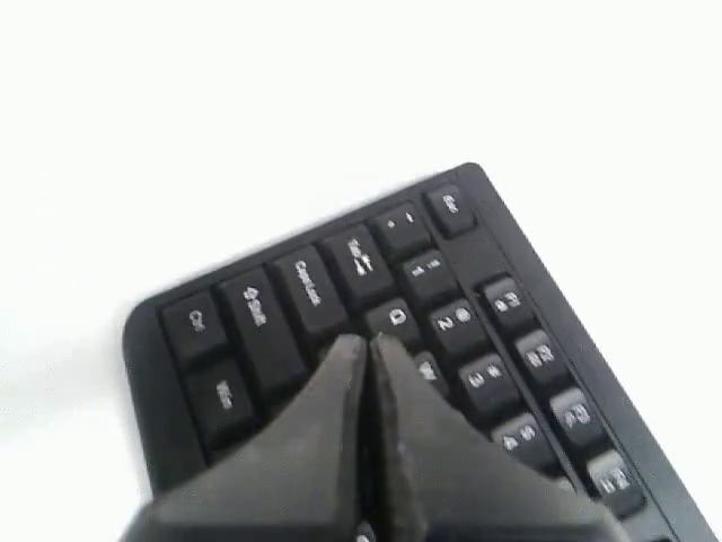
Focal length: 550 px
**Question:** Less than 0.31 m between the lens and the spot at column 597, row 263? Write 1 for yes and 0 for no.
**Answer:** 1

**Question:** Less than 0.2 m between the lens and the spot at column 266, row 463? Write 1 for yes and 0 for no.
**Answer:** 1

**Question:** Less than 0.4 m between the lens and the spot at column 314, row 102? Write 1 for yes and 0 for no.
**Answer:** 1

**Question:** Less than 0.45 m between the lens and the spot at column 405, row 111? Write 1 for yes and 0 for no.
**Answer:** 1

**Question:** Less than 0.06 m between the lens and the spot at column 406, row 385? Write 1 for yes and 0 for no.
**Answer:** 0

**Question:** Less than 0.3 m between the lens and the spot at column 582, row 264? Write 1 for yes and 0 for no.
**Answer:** 1

